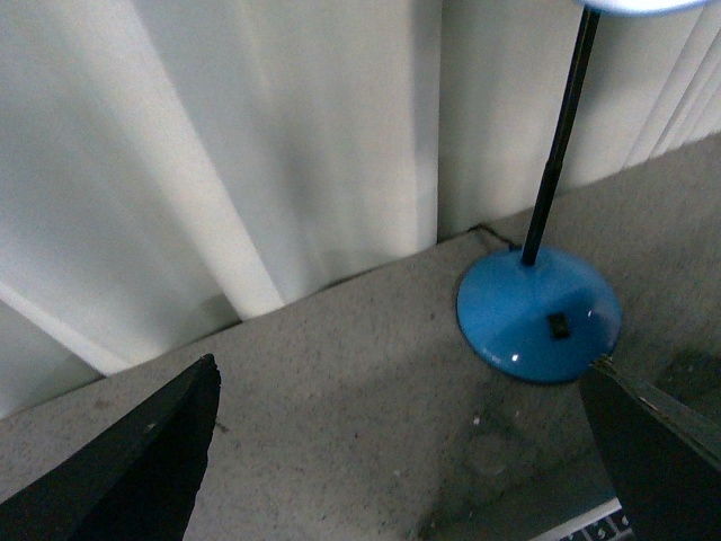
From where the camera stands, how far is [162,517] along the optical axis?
77 millimetres

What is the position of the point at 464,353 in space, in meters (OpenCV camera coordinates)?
(0.092, 0.067, 0.395)

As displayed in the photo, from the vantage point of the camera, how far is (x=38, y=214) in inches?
11.59

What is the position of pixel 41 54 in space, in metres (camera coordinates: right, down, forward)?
(-0.166, -0.116, 0.233)

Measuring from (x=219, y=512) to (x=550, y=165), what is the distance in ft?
1.167

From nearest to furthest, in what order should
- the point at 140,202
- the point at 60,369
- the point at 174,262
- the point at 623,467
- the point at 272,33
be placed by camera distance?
the point at 623,467 < the point at 272,33 < the point at 140,202 < the point at 174,262 < the point at 60,369

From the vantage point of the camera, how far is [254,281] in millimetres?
400

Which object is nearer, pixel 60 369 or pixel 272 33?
pixel 272 33

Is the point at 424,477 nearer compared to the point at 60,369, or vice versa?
the point at 424,477

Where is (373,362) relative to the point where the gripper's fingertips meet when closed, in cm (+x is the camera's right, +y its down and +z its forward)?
(0.2, 5.7, 29.8)

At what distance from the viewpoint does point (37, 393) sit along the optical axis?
42.4 centimetres

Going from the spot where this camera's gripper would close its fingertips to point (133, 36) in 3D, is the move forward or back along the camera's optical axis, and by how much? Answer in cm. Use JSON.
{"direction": "forward", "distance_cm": 12.5}

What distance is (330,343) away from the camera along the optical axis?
0.417 meters

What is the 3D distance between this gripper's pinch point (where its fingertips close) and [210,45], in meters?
0.237

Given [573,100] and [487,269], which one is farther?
[487,269]

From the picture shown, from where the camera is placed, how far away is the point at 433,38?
0.302 metres

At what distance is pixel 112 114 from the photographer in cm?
26.2

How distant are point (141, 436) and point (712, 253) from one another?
1.702 feet

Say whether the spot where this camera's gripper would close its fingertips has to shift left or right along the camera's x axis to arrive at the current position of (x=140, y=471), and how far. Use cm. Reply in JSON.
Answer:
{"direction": "left", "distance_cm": 4.4}

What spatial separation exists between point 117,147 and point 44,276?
115 millimetres

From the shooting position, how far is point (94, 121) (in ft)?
0.872

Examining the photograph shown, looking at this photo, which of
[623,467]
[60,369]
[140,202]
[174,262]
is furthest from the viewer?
[60,369]

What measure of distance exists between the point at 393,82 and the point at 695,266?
33.7 cm

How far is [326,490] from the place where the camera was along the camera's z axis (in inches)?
13.27

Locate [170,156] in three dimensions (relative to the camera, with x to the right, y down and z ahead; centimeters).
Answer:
(-12.1, -7.8, 28.6)

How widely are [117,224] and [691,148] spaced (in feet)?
1.992

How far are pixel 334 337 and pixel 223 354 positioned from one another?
0.105 metres
